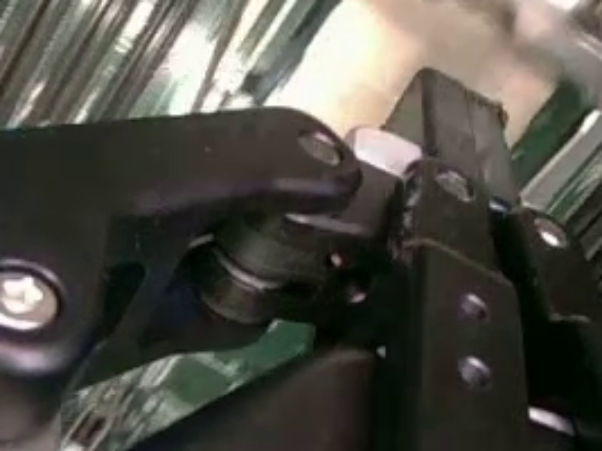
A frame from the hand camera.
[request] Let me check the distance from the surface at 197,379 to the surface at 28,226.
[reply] The distance is about 14.6cm.
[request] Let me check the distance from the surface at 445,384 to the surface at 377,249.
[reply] The distance is about 3.8cm.
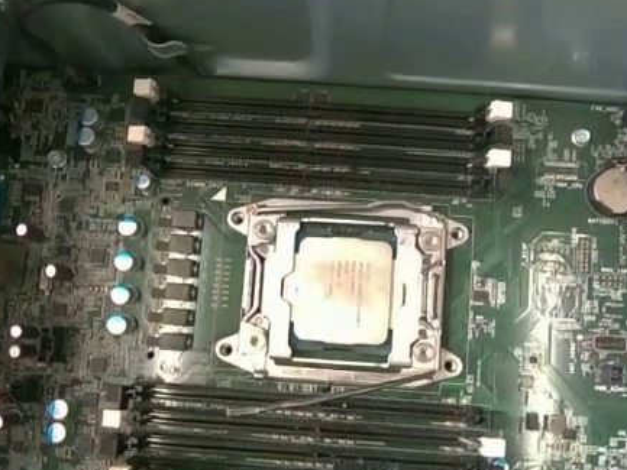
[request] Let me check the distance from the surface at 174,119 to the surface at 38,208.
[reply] The distance is about 7.2cm.
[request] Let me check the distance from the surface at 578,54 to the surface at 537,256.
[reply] The distance is about 8.3cm.
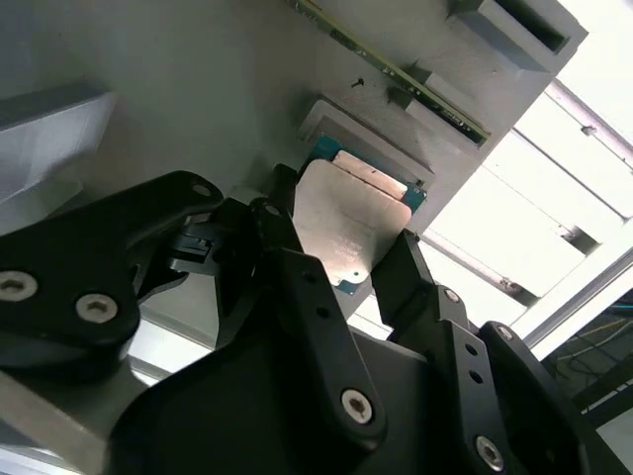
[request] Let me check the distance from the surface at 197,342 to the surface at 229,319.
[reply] The distance is about 13.2cm.
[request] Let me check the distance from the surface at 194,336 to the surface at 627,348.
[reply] The distance is about 161.7cm.
